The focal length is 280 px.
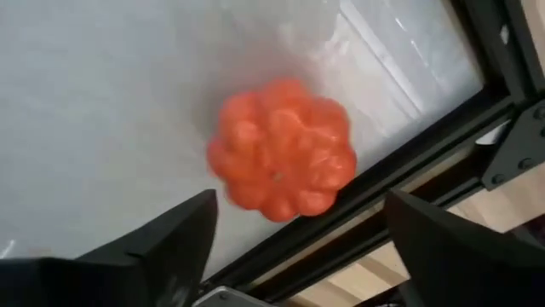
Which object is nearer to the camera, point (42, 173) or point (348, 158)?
point (348, 158)

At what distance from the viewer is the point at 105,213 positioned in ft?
0.75

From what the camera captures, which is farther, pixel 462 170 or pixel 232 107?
pixel 462 170

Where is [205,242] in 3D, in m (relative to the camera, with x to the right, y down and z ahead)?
(-0.024, 0.029, 0.093)

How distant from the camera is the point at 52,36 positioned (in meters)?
0.15

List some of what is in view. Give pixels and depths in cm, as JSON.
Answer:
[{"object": "small ribbed orange pumpkin", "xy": [283, 148], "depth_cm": 13.3}]

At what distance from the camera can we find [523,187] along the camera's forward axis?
0.24 metres

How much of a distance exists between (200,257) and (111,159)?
14.7 cm

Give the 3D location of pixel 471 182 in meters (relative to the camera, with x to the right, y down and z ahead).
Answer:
(0.157, 0.020, 0.223)

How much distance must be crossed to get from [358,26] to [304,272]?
0.23 metres

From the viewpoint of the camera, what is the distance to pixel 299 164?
0.14 m

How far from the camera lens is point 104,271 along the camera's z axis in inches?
1.89

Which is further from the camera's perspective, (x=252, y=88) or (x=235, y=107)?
(x=252, y=88)

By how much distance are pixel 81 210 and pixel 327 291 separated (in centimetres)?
26.7

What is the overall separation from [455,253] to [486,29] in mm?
158

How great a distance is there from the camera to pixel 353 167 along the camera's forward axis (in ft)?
0.46

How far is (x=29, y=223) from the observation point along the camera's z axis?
224 millimetres

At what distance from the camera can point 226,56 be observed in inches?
6.51
